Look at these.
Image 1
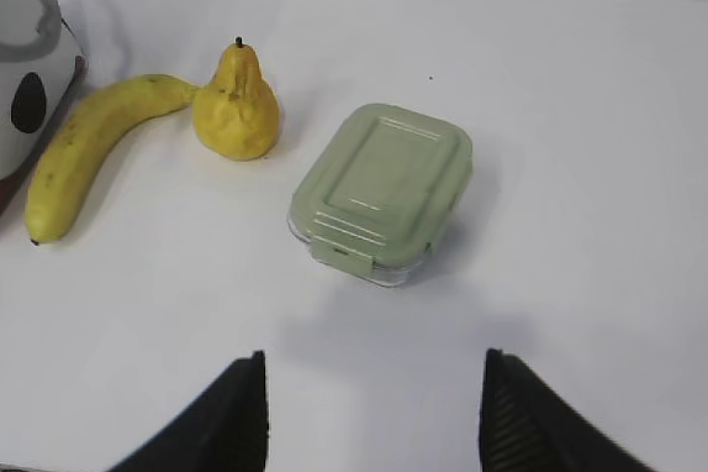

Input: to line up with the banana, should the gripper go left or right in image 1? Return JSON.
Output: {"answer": "left"}
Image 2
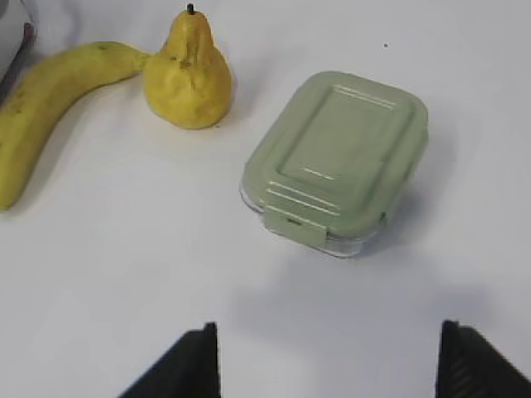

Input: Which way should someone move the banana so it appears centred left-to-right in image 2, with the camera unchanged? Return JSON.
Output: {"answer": "right"}
